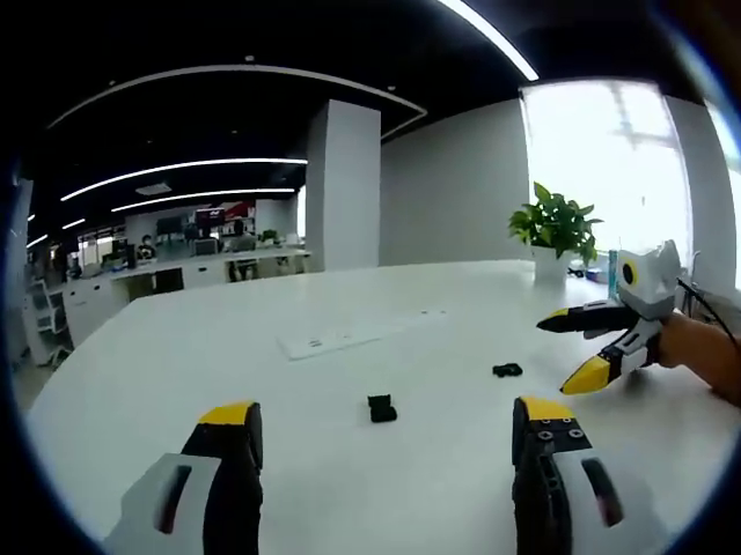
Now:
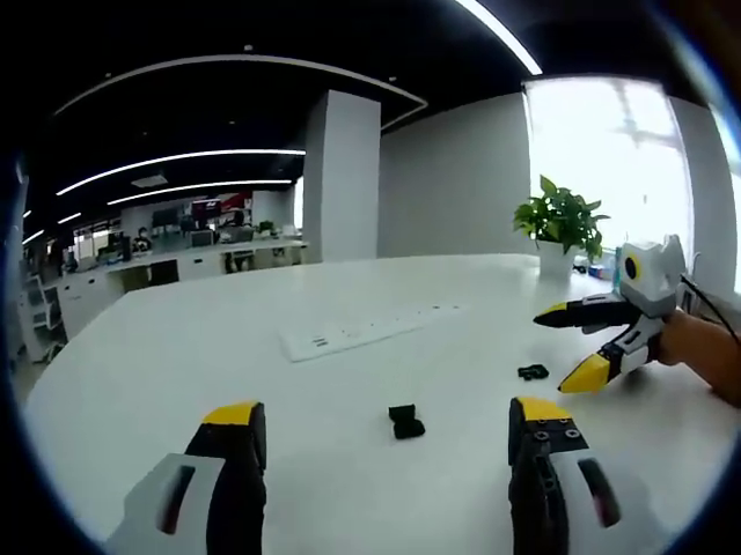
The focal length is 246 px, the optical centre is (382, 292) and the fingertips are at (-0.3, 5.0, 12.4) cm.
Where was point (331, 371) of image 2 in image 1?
[324, 368]
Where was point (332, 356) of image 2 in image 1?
[326, 356]
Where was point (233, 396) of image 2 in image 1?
[230, 397]
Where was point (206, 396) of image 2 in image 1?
[204, 398]
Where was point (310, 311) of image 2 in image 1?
[309, 316]
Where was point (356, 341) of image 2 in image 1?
[348, 342]
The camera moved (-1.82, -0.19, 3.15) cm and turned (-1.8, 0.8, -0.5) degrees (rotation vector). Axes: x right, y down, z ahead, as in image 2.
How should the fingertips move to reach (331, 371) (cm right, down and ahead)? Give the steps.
In image 1: (324, 368)
Lens distortion: small
Corrected for the turn = (324, 368) rotated by (1.8, -0.8, 0.5) degrees = (320, 359)
Disparity in y = 359 - 371 = -12 px
Pixels from centre = 359 - 292 = 67 px
Depth = (focal length * move down - pixels from centre * move ahead) / disparity = (246 * (-0.19) - 67 * 3.15) / (-12) = (-46.74 - 211.05) / (-12) = -257.79 / (-12) = 21.5 cm
Right of the camera ~ -4.7 cm
Down from the camera ~ 7.3 cm
Offset = (right, down, depth) - fingertips = (-4.7, 7.3, 21.5) - (-0.3, 5.0, 12.4) = (-4.4, 2.3, 9.1) cm
Between the fingers? no
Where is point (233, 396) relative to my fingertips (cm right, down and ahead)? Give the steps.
In image 1: (230, 397)
Lens distortion: too large to triangulate
Depth ~ 16.6 cm
Right of the camera ~ -12.6 cm
Down from the camera ~ 8.8 cm
Offset = (right, down, depth) - fingertips = (-12.6, 8.8, 16.6) - (-0.3, 5.0, 12.4) = (-12.3, 3.8, 4.2) cm
Between the fingers? no
